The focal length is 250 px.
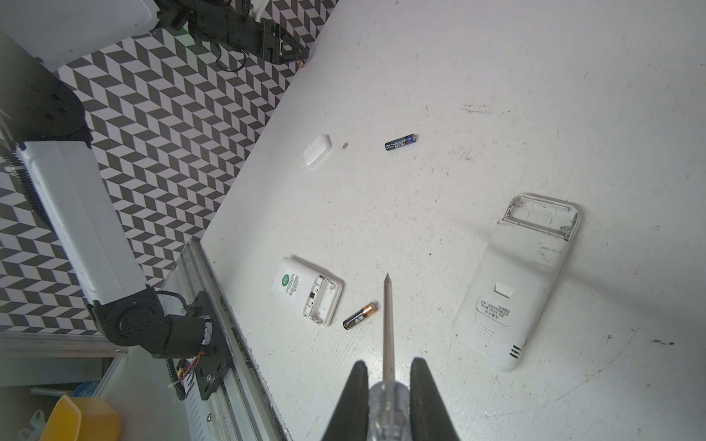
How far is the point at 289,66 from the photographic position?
703 mm

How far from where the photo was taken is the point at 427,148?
0.303m

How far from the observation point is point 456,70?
0.321 meters

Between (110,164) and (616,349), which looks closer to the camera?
(616,349)

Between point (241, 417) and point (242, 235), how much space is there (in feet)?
0.948

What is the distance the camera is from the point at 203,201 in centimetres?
69.9

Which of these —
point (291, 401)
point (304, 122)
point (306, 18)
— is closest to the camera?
point (291, 401)

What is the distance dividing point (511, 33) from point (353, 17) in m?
0.394

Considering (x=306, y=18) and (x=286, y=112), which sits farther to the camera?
(x=306, y=18)

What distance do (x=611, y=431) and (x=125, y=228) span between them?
838mm

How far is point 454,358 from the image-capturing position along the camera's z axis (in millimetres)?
200

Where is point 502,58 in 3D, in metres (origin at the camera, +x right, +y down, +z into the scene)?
(0.174, -0.176, 0.283)

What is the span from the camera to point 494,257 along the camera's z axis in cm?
19.6

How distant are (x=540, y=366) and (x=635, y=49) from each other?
265mm

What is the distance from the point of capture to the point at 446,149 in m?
0.284

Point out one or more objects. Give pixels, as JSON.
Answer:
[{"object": "screwdriver", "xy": [388, 328]}]

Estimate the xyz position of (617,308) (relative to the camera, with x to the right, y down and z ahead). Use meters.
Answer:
(0.178, 0.055, 0.146)

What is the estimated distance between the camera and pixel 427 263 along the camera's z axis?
24.8 centimetres
